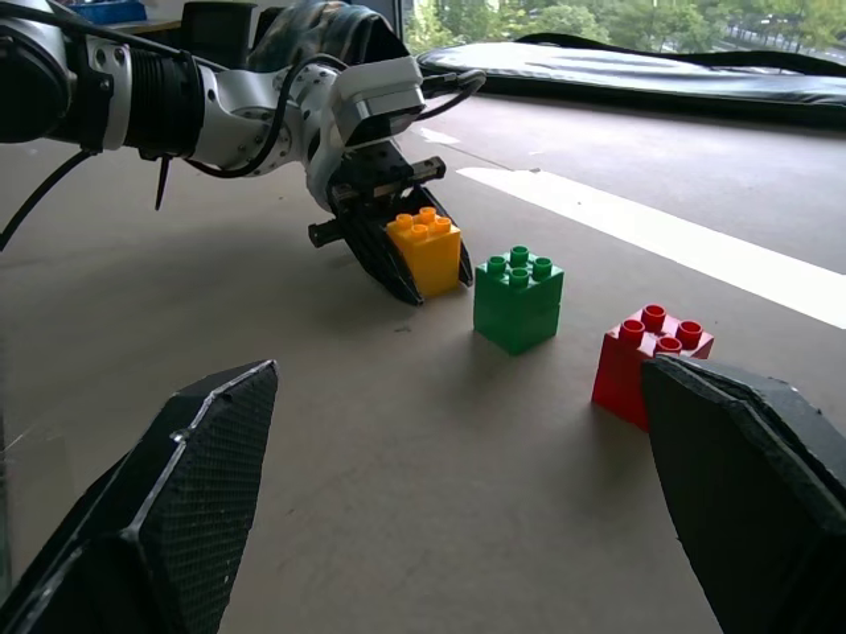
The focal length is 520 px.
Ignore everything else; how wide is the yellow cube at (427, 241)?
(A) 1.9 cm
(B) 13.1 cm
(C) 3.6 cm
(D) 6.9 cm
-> (C)
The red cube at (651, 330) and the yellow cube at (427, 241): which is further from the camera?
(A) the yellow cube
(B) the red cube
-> (A)
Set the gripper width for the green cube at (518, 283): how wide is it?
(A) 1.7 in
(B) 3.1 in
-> (A)
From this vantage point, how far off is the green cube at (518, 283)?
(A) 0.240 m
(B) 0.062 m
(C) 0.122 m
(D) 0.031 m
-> (A)
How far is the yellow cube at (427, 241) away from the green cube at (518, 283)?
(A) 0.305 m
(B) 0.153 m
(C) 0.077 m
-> (C)
